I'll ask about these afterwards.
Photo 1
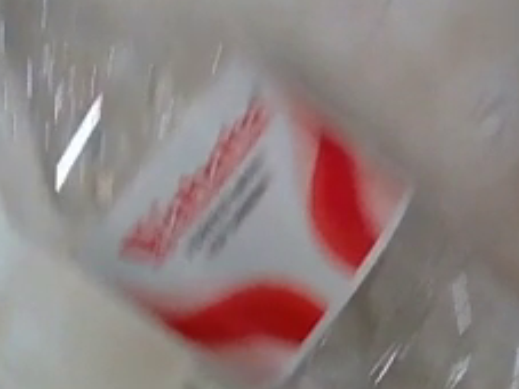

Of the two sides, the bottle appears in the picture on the left.
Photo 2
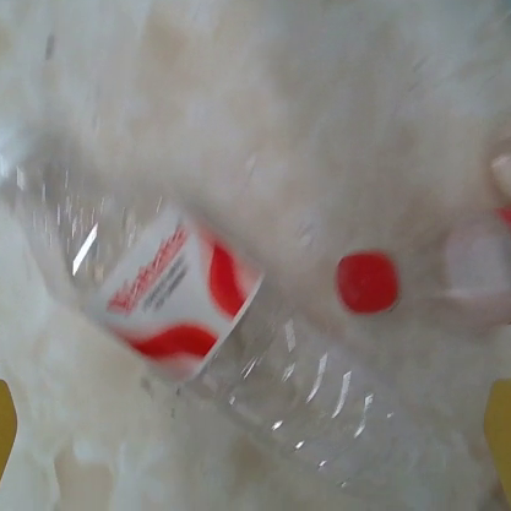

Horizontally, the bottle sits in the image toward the left.
